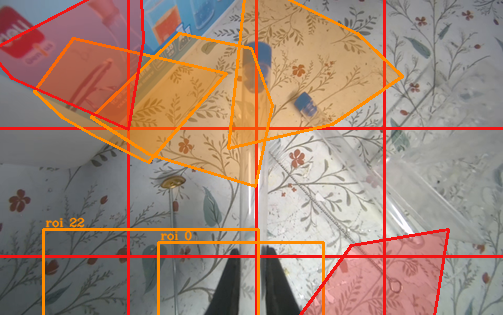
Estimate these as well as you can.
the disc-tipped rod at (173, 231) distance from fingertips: 8.7 centimeters
